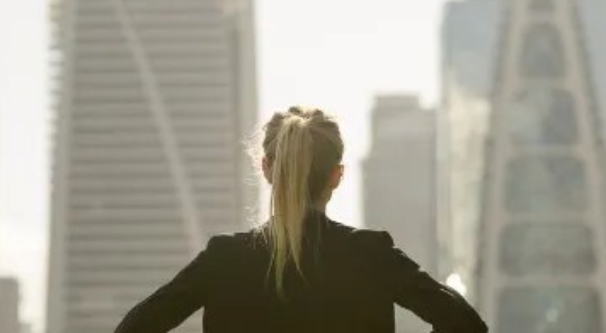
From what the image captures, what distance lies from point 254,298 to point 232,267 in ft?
0.42

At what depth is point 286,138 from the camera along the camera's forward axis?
6607 mm

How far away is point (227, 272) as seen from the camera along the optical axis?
6632mm

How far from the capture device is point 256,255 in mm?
6657

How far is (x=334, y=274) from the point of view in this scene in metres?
6.60

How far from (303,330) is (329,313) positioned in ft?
0.31

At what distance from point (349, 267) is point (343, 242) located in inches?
3.6

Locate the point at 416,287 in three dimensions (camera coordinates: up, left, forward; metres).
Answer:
(-0.35, -0.33, 6.60)

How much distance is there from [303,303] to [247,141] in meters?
0.62

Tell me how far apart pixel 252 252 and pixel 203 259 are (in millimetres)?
153

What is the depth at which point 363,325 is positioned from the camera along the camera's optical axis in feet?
21.4

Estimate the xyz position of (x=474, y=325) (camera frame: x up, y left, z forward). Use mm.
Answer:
(-465, -499, 6646)

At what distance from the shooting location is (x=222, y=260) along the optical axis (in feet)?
21.8

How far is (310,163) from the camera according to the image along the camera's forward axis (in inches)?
261

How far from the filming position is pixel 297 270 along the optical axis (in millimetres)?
6614

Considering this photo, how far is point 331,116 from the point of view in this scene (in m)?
6.71

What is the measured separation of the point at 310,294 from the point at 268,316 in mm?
141

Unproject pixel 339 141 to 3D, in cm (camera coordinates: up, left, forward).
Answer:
(7, -11, 667)
